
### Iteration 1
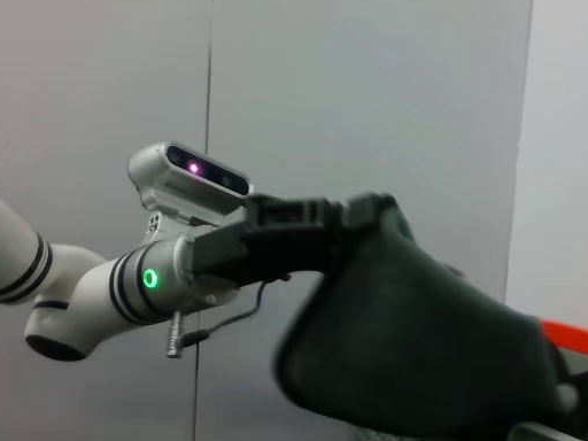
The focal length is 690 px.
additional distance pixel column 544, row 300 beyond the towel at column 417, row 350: 42.1 centimetres
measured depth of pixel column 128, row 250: 76.4 centimetres
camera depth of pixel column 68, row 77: 73.5 centimetres
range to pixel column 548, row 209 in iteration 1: 83.5 centimetres
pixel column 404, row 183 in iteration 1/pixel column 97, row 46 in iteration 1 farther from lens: pixel column 404, row 183 in iteration 1

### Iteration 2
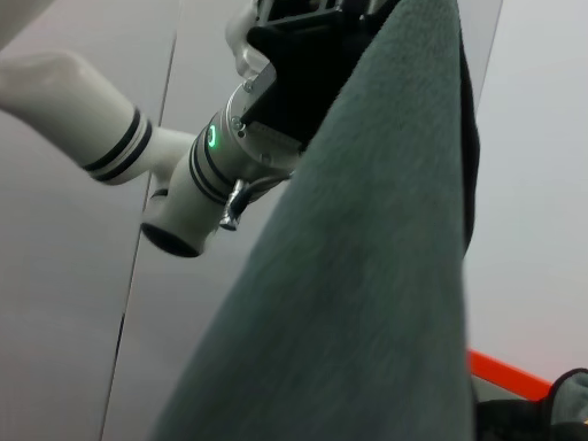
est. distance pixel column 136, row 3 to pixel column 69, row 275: 30.2 centimetres
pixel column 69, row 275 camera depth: 77.4 centimetres

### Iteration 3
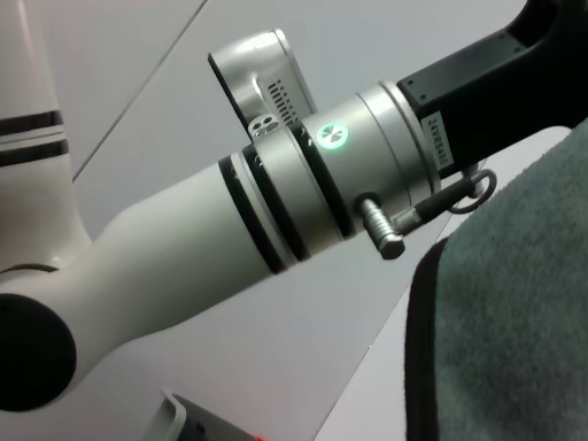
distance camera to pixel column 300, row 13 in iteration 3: 74.7 centimetres
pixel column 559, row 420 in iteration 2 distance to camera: 58.8 centimetres
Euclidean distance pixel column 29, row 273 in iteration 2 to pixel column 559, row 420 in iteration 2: 54.8 centimetres
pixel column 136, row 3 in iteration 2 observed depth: 76.5 centimetres
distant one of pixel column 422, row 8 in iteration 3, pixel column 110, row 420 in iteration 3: pixel column 422, row 8 in iteration 3
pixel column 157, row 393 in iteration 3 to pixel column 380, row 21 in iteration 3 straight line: 47.7 centimetres
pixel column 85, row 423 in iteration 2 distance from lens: 79.6 centimetres
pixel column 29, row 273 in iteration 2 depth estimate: 76.0 centimetres
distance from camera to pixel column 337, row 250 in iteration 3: 81.3 centimetres
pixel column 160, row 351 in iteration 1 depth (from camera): 78.2 centimetres
